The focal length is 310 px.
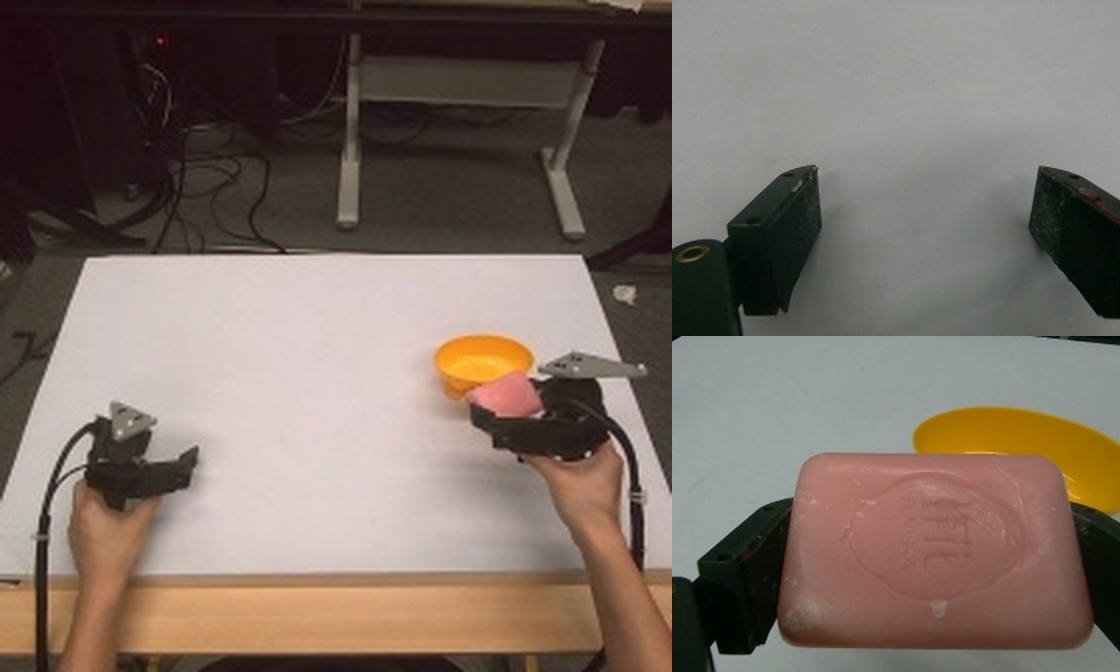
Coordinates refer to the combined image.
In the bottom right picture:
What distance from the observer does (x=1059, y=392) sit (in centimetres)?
28.5

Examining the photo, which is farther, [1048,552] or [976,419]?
[976,419]

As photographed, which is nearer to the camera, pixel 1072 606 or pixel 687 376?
pixel 1072 606

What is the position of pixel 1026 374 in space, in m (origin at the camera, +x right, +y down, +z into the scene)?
(0.134, -0.133, 0.309)

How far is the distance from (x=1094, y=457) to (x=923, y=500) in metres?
0.15

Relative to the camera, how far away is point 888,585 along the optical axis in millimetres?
71

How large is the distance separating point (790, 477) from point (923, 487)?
214mm

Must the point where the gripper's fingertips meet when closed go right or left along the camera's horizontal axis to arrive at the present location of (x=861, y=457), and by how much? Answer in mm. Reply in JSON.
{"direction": "left", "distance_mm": 19}

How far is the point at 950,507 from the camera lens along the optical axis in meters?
0.08

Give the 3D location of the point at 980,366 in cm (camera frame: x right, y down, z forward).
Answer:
(9.2, -15.0, 32.9)

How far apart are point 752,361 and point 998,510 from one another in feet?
1.46

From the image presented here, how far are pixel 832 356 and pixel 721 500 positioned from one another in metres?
0.23

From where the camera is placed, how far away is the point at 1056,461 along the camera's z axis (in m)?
0.20

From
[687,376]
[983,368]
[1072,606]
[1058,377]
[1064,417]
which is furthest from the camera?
[687,376]

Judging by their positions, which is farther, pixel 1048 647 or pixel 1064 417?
pixel 1064 417

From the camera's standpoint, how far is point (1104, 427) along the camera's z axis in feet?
0.82

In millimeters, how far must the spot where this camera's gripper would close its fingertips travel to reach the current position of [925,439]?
102

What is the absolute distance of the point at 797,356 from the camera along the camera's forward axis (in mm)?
401

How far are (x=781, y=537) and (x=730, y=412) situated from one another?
329 mm

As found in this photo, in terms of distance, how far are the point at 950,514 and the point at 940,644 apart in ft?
0.10

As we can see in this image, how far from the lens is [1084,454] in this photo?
18.3 cm

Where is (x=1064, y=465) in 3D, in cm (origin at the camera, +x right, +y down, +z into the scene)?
(10.9, -2.5, 19.4)

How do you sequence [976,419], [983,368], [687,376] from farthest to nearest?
[687,376] > [983,368] > [976,419]

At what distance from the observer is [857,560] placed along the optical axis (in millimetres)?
73

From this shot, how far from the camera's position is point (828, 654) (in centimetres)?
17.6

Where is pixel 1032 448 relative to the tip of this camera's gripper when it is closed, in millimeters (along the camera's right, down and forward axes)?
(81, -43, 88)

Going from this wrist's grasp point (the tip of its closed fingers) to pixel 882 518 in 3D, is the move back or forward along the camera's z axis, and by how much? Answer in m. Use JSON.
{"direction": "back", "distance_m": 0.036}
